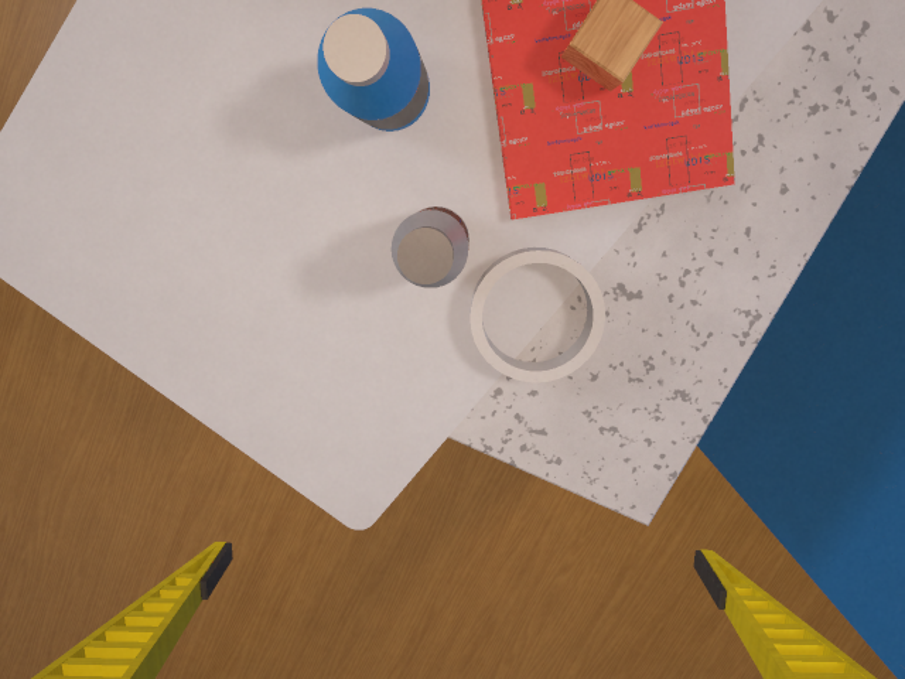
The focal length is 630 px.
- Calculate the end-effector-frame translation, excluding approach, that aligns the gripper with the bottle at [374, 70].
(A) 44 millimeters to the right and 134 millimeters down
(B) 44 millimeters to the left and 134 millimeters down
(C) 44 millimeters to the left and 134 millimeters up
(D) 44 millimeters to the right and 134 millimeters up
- (C)
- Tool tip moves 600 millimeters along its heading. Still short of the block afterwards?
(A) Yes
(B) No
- (B)
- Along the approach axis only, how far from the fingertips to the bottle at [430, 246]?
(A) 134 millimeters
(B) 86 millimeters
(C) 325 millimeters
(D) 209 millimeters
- (D)
